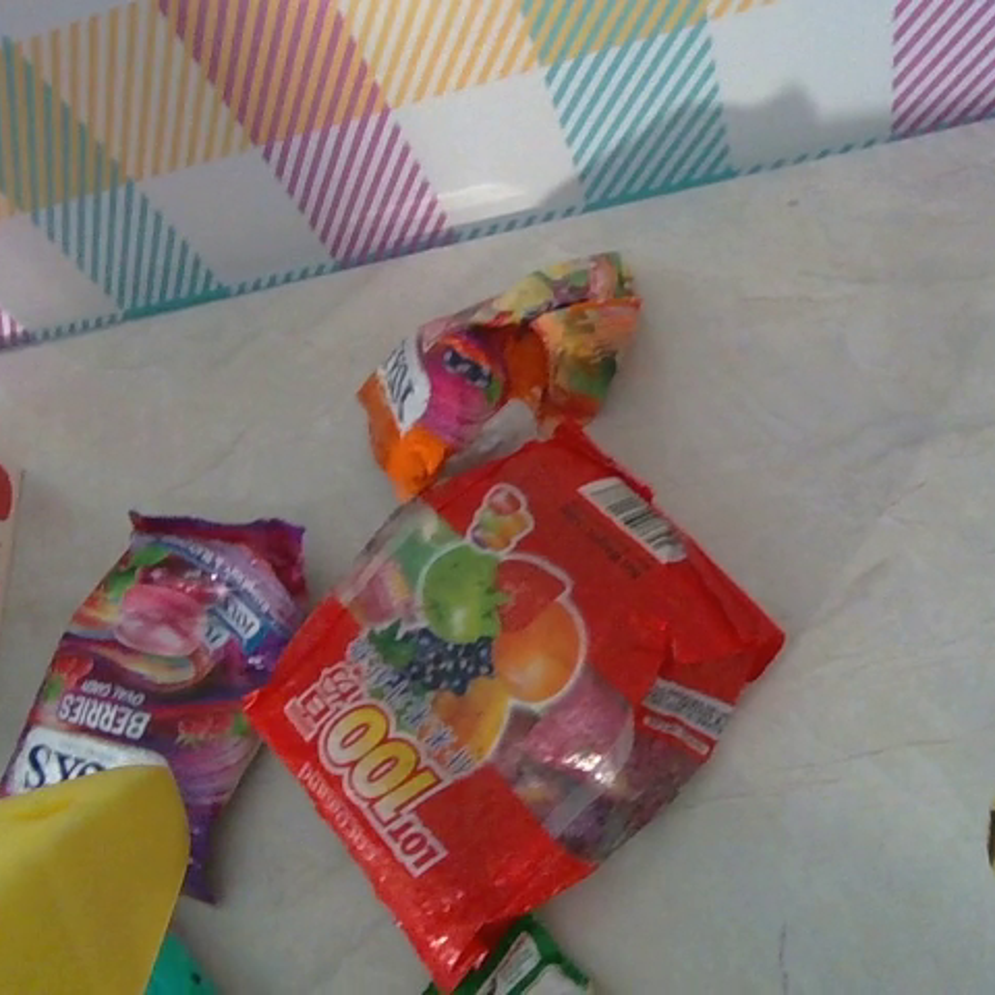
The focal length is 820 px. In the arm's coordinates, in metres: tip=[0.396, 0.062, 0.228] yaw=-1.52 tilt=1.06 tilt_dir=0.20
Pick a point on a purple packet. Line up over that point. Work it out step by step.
Purple packet: at (183, 631)
Where the gripper would land: (760, 950)
Offset right in the image ≈ -0.237 m
Offset up in the image ≈ 0.130 m
Image right, in the arm's axes = (cos(yaw), sin(yaw)) = (cos(-1.52), sin(-1.52)) = (0.051, -0.999)
Image up, in the arm's axes = (-sin(yaw), cos(yaw)) = (0.999, 0.051)
Move = offset right * image right + offset up * image up = -0.237 * (0.051, -0.999) + 0.130 * (0.999, 0.051) = (0.118, 0.243) m
Target = tip + move = (0.396, 0.062) + (0.118, 0.243) = (0.514, 0.305) m
Distance to move = sqrt(0.118^2 + 0.243^2) = 0.270 m
Already lined up (within 0.02 m)? 0.270 >= 0.02, so no
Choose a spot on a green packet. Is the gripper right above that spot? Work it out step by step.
Green packet: at (525, 944)
Where the gripper would land: (760, 950)
Offset right in the image ≈ -0.077 m
Offset up in the image ≈ 0.003 m
Image right, in the arm's axes = (cos(yaw), sin(yaw)) = (cos(-1.52), sin(-1.52)) = (0.051, -0.999)
Image up, in the arm's axes = (-sin(yaw), cos(yaw)) = (0.999, 0.051)
Move = offset right * image right + offset up * image up = -0.077 * (0.051, -0.999) + 0.003 * (0.999, 0.051) = (-0.001, 0.077) m
Target = tip + move = (0.396, 0.062) + (-0.001, 0.077) = (0.395, 0.139) m
Distance to move = sqrt((-0.001)^2 + 0.077^2) = 0.077 m
Lined up (within 0.02 m)? 0.077 >= 0.02, so no
